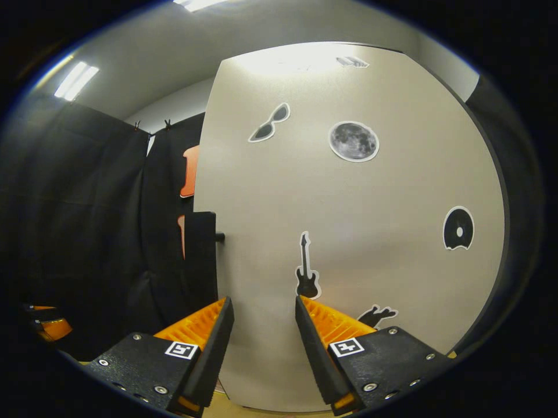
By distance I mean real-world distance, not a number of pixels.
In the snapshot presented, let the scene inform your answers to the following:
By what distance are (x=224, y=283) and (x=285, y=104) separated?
7.84 inches

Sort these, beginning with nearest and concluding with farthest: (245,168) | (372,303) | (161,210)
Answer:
(372,303) < (245,168) < (161,210)

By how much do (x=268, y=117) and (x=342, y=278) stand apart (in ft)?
0.56

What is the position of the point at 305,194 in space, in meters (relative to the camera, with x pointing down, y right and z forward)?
(-0.012, 0.020, 0.140)

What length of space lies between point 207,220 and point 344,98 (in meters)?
0.18

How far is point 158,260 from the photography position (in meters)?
0.56

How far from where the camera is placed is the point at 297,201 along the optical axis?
5.53 inches

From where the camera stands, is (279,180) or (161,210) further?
(161,210)

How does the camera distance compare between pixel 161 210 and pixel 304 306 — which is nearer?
pixel 304 306

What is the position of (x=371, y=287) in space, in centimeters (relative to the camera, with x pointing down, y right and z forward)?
(6.4, 7.0, 11.4)

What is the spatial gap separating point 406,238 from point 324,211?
68 mm

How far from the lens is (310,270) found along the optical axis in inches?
5.10

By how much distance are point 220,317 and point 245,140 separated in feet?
0.55

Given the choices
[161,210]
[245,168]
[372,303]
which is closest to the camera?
[372,303]

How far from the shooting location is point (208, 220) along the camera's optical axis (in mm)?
131

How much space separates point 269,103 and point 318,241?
0.514 ft

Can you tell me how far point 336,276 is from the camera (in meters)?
0.12

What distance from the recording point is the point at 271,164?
0.15 meters

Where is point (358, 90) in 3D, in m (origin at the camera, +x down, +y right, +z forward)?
(-0.136, 0.085, 0.140)

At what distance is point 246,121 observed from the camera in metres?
0.17

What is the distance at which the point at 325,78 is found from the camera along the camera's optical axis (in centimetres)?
15.1

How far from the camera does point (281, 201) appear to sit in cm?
14.4
